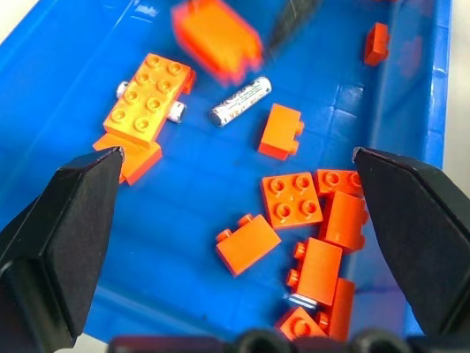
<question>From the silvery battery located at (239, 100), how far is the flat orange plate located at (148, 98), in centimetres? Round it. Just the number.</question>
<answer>6</answer>
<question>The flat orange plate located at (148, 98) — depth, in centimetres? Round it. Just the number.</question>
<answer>20</answer>
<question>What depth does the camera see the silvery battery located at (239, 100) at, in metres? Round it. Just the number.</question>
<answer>0.22</answer>
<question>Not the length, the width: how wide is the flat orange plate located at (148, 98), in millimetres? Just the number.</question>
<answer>28</answer>
